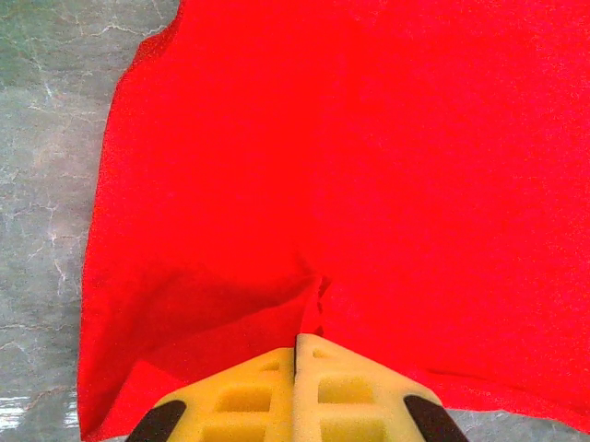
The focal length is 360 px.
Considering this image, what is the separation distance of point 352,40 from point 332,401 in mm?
247

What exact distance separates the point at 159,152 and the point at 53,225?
0.068m

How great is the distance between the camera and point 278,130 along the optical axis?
0.243 metres

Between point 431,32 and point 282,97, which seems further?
point 431,32

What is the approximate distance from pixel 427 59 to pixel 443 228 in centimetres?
13.7

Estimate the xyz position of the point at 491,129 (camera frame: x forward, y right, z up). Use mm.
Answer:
(320, 179, 82)

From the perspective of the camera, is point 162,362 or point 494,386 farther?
point 494,386

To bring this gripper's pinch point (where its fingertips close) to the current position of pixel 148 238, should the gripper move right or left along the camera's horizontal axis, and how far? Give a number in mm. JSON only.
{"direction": "left", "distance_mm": 83}

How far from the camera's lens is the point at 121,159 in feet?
0.660

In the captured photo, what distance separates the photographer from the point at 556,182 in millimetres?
345

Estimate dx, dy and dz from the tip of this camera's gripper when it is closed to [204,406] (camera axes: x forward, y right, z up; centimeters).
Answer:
(-3.0, -1.6, 0.2)

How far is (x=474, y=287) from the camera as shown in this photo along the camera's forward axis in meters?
0.314

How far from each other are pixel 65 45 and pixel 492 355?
39.2 cm

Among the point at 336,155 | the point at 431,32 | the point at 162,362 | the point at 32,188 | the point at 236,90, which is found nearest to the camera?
the point at 32,188

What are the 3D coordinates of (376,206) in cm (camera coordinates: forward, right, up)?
(27.4, 6.5, 1.1)

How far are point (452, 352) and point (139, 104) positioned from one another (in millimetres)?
301

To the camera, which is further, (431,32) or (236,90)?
(431,32)

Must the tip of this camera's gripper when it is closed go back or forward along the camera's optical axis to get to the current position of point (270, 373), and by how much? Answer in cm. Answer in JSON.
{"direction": "back", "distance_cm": 1.8}

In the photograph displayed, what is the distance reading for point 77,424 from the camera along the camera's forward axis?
19.7cm

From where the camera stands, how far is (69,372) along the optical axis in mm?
195

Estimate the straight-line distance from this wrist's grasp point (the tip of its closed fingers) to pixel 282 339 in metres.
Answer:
0.142

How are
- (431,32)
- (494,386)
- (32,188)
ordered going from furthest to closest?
(494,386)
(431,32)
(32,188)

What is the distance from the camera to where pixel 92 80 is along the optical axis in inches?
7.69

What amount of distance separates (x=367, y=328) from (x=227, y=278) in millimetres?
114

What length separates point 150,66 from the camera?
20.4cm

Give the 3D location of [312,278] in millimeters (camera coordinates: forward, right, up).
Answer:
(253, 15, -40)

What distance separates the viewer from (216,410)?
0.216ft
